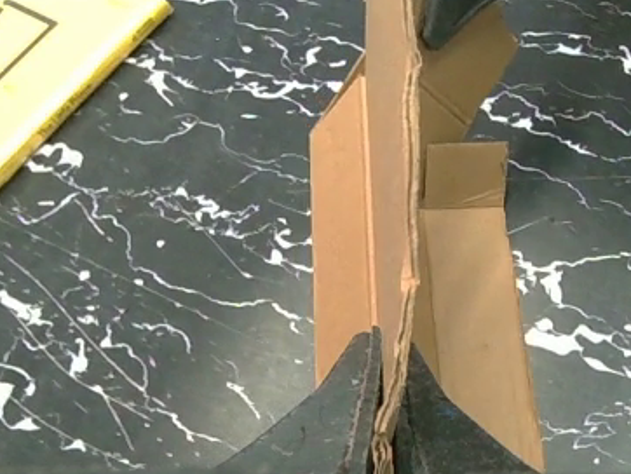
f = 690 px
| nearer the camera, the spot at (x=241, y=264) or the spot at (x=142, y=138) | The spot at (x=241, y=264) |
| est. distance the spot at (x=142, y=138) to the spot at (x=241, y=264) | 5 inches |
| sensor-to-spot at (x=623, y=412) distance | 12 inches |
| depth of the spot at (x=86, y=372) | 15 inches |
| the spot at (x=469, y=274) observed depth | 14 inches |
